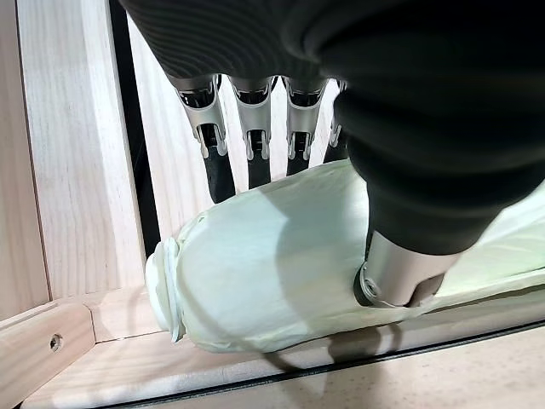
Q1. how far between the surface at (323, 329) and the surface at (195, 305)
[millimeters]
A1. 51 millimeters

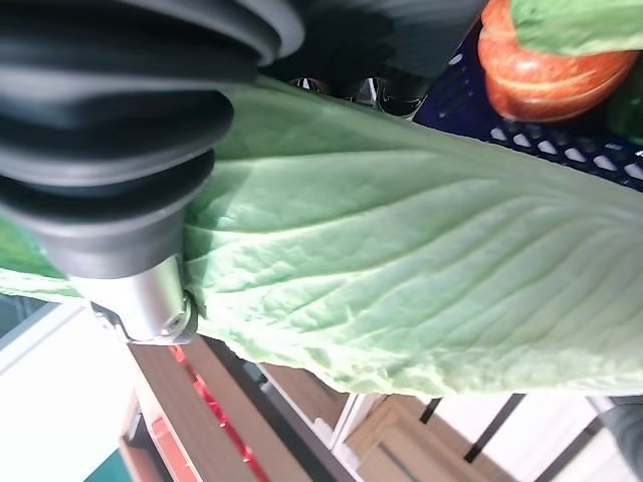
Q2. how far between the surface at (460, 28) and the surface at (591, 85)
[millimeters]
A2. 313 millimeters

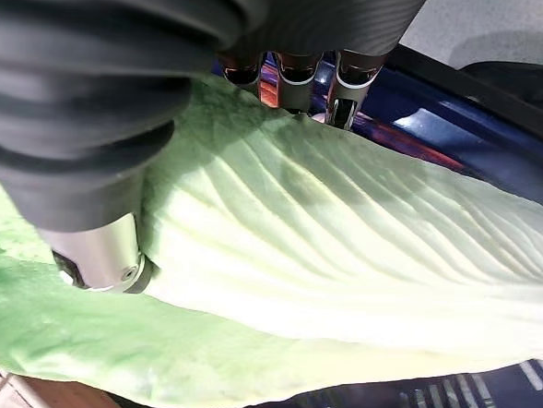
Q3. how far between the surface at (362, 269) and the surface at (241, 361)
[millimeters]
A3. 62 millimeters

